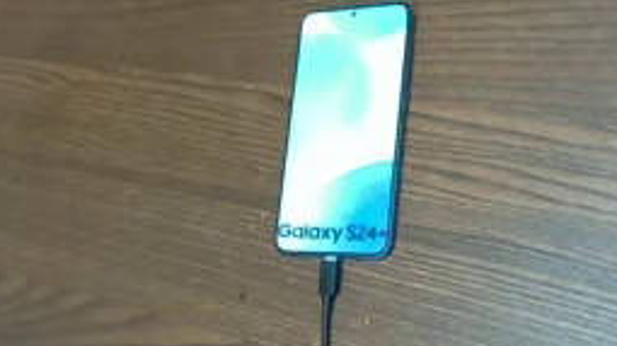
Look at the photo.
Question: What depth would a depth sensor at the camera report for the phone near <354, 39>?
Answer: 19.3in.

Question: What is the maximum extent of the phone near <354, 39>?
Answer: 6.2in.

